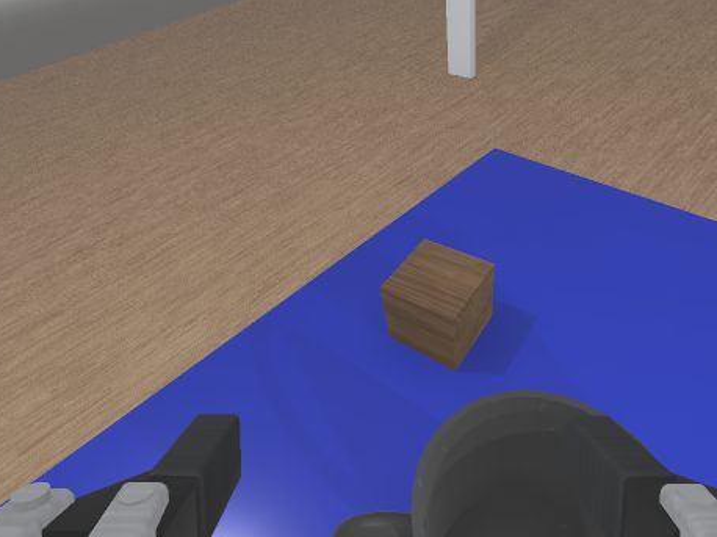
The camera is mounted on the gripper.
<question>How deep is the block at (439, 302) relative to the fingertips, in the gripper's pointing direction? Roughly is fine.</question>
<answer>The block at (439, 302): 18 cm.</answer>
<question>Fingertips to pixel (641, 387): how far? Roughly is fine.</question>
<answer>25 cm.</answer>
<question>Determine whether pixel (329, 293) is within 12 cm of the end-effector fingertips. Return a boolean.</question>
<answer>false</answer>
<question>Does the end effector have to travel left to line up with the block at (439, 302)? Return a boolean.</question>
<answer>false</answer>
